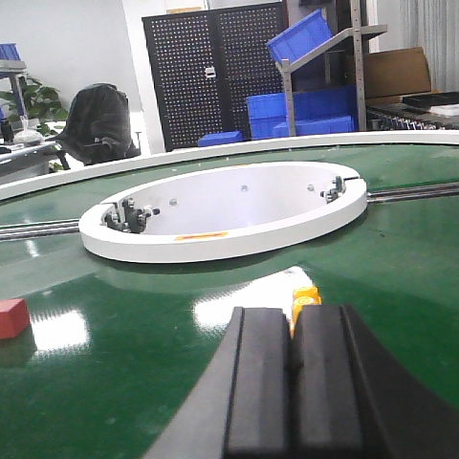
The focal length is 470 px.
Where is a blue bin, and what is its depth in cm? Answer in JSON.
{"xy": [309, 32], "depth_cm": 271.7}
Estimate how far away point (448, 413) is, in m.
0.082
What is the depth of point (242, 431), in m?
0.064
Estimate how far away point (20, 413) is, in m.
0.402
